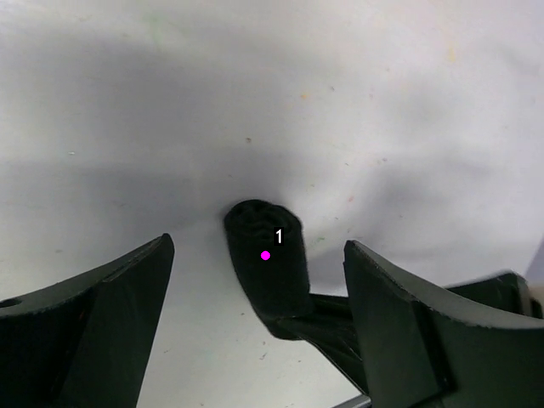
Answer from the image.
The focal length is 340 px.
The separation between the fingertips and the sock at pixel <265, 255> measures 4.2 centimetres.
